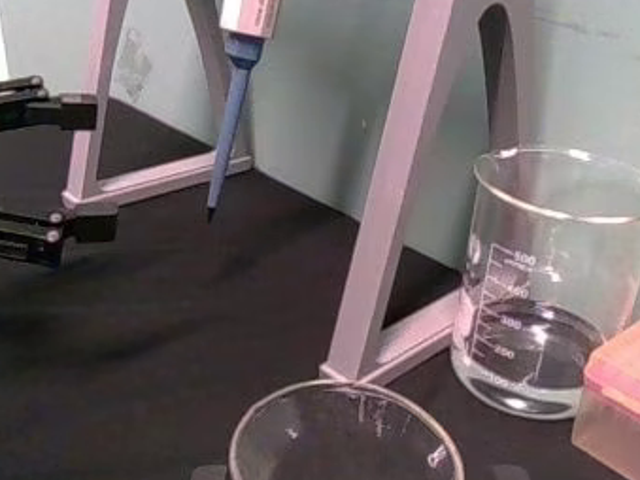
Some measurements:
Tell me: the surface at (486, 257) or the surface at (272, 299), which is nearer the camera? surface at (486, 257)
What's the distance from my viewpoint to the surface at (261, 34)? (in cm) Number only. 39.2
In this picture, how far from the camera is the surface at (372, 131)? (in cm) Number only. 54.6
